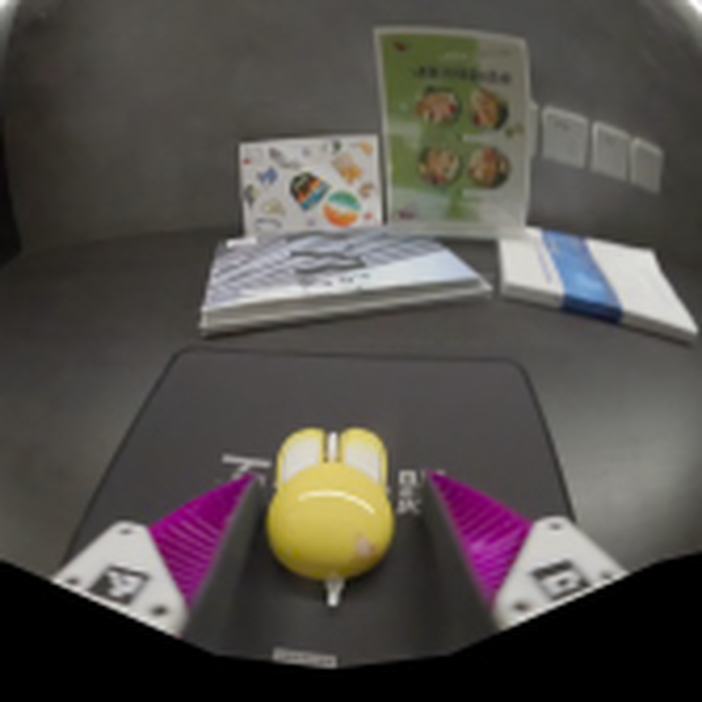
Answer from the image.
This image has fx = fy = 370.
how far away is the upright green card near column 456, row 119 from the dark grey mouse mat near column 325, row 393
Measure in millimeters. 401 mm
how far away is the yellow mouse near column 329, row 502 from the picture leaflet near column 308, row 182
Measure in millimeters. 485 mm
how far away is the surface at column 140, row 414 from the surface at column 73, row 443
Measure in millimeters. 64 mm
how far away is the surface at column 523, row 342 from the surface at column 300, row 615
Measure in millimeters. 293 mm
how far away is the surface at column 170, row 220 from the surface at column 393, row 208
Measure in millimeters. 408 mm
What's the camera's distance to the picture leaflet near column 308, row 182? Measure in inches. 20.0 in
